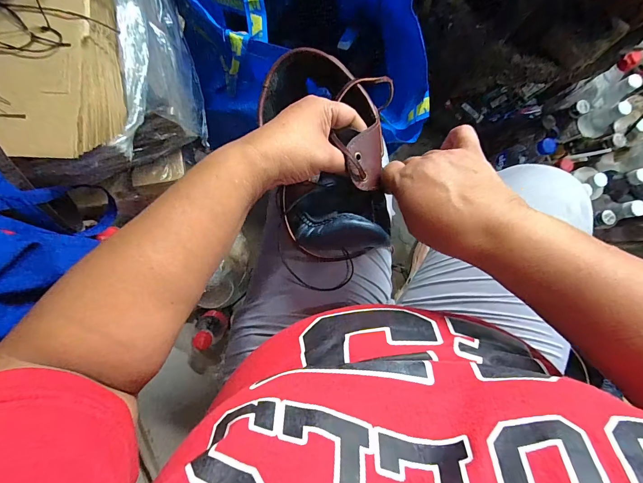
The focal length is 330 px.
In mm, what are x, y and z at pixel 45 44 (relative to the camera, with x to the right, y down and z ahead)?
(-256, -183, 306)

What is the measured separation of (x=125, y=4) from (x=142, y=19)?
0.019 meters

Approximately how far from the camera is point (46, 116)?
0.300m

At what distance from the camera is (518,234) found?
0.221 meters

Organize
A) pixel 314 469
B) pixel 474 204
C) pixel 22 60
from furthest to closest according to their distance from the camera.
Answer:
pixel 22 60 → pixel 474 204 → pixel 314 469

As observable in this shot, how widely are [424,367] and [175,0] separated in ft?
2.094

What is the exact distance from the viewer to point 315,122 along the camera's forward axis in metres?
0.277

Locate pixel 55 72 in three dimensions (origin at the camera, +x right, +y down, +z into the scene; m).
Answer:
(-0.245, -0.156, 0.304)

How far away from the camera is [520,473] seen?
0.139 meters

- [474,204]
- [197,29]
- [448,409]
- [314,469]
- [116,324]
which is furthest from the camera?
[197,29]

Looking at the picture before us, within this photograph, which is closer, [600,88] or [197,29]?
[197,29]

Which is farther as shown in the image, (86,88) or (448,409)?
(86,88)

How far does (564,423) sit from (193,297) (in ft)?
0.767

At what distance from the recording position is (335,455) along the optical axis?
14.9cm

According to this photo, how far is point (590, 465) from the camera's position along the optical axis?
0.135 meters

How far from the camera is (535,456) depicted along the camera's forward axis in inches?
5.57

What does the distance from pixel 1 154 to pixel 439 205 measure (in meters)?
0.381

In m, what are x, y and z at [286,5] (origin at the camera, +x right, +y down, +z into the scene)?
(-0.060, -0.406, 0.566)

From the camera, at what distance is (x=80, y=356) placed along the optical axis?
193 mm

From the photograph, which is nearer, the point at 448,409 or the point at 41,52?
the point at 448,409

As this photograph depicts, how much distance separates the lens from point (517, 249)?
0.724 ft

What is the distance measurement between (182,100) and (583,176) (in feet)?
2.714
